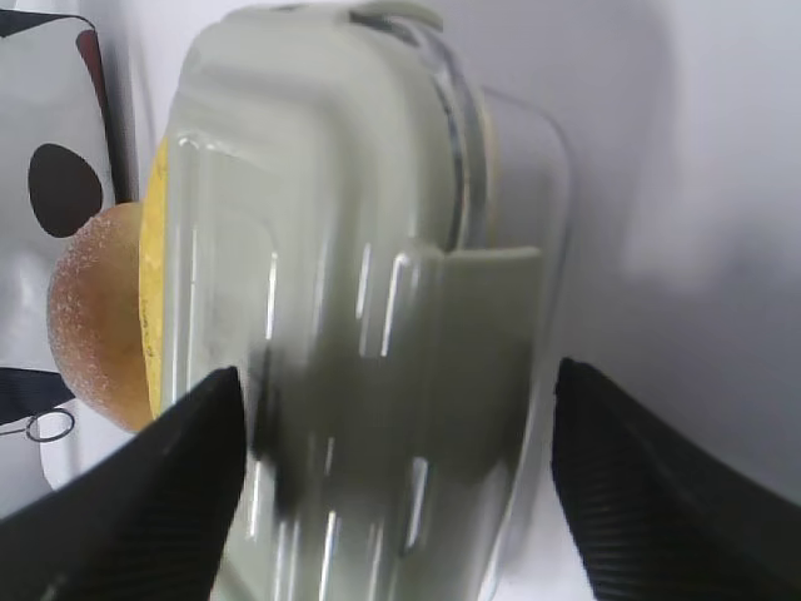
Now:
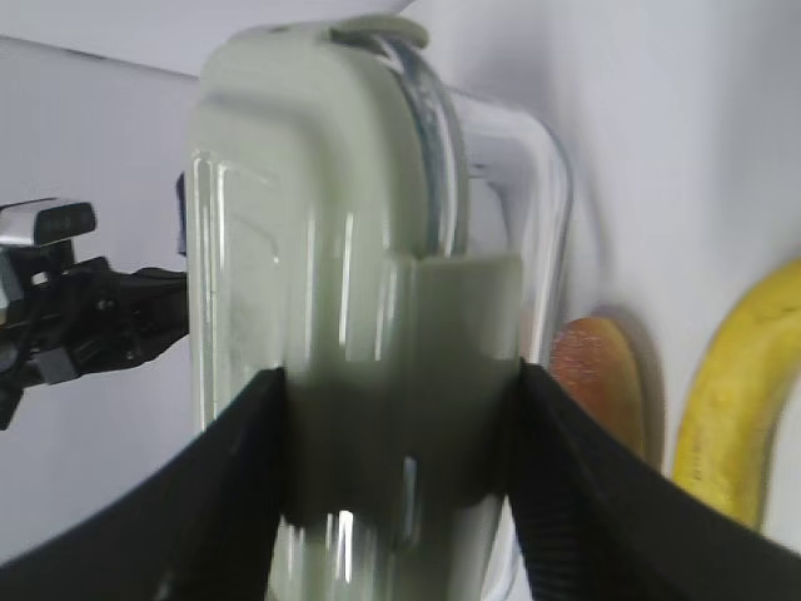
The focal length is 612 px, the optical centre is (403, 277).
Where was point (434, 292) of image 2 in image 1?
moved
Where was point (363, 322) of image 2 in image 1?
moved
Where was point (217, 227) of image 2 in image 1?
moved
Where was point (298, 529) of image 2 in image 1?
moved
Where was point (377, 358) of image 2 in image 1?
moved
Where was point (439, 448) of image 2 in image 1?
moved
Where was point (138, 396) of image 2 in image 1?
out of view
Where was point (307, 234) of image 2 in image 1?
moved
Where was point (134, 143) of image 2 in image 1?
out of view
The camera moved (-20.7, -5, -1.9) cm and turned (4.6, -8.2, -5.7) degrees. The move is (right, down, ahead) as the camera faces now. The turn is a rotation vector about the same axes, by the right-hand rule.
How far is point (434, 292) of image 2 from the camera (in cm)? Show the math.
Same point in image 1: it moved, so can't triangulate
Depth ~ 9.1 cm
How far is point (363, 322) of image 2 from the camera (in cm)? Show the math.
Same point in image 1: it moved, so can't triangulate
Depth ~ 9.5 cm
